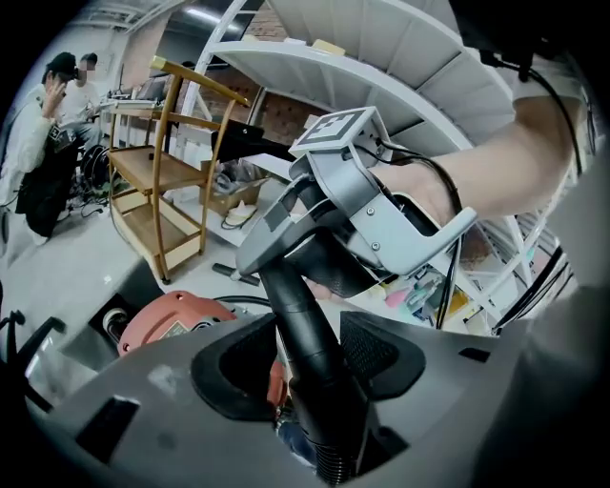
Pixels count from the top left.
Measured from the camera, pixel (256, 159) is 18.6in away.
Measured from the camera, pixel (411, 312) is 31.0in away.
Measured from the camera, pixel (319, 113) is 32.2in away.
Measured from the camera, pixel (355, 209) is 4.0in away.
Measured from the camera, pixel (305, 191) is 4.8in away.
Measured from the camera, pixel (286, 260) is 5.2in away.
